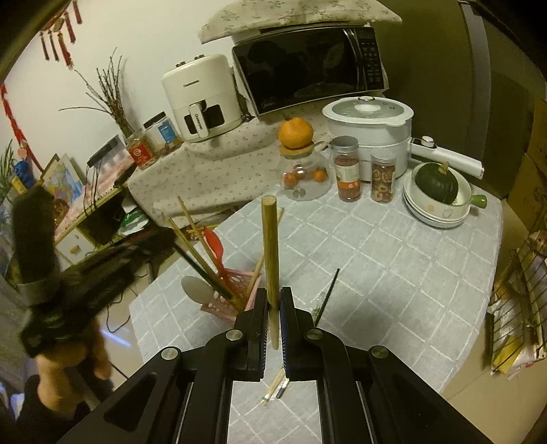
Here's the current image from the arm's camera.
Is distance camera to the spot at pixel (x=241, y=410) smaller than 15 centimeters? no
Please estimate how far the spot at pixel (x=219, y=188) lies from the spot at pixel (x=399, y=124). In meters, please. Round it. approx. 0.62 meters
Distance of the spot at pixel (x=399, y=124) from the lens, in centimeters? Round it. approx. 33 centimeters
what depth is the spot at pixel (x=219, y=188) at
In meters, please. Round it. approx. 0.74 meters
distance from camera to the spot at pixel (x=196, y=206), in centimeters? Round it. approx. 76 centimeters
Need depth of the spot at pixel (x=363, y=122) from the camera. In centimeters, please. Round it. approx. 36 centimeters
